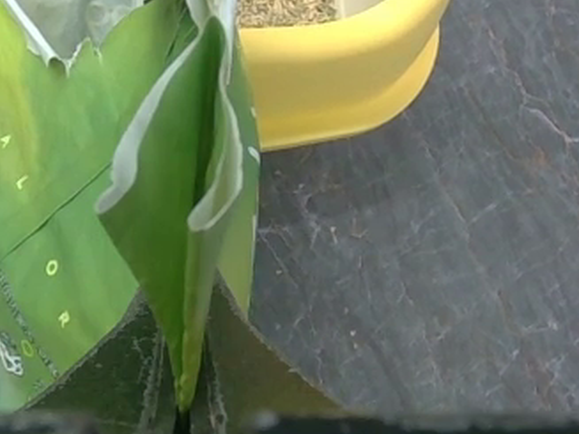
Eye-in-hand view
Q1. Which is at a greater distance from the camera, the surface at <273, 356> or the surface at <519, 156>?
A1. It would be the surface at <519, 156>.

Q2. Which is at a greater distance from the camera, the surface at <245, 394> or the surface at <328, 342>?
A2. It would be the surface at <328, 342>.

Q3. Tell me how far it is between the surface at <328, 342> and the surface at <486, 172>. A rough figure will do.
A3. 15 cm

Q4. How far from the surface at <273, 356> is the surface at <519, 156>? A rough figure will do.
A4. 44 cm or so.

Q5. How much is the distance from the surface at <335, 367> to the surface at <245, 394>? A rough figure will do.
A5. It comes to 37 cm.

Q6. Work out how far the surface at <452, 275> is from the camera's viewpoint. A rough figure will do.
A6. Around 48 cm.

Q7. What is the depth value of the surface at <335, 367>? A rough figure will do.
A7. Roughly 44 cm.

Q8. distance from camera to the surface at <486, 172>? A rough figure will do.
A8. The surface at <486, 172> sits about 50 cm away.

